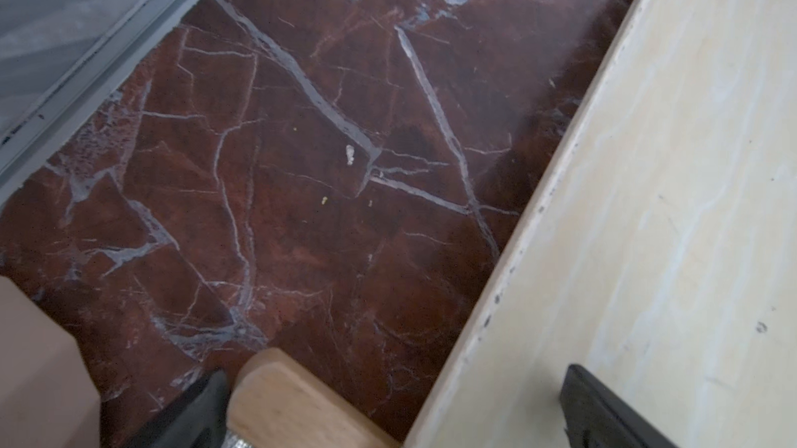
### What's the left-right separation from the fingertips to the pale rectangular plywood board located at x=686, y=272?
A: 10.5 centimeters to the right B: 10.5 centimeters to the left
A

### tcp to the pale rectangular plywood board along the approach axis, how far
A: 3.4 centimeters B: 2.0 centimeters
A

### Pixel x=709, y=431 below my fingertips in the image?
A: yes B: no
A

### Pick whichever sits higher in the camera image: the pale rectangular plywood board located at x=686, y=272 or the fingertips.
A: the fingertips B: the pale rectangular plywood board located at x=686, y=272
B

